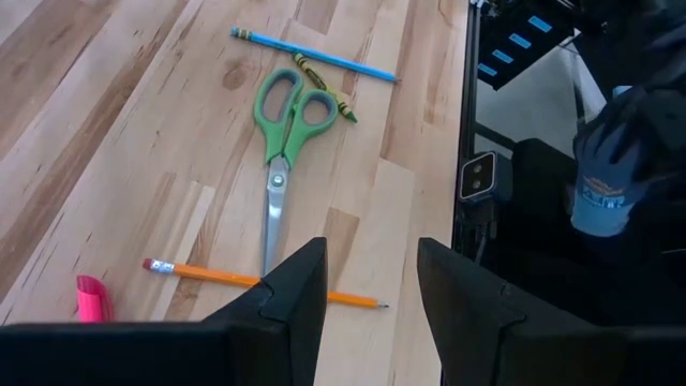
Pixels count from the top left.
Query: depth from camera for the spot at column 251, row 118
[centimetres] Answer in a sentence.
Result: Along the camera's viewing axis, the spot at column 251, row 118 is 31.0 cm out.
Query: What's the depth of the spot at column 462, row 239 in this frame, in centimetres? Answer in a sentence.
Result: The spot at column 462, row 239 is at a depth of 35.4 cm.
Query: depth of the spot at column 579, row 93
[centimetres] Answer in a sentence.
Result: From the viewpoint of this photo, the spot at column 579, row 93 is 231.8 cm away.
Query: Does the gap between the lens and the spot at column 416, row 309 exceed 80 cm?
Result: No
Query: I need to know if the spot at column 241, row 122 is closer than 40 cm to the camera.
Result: Yes
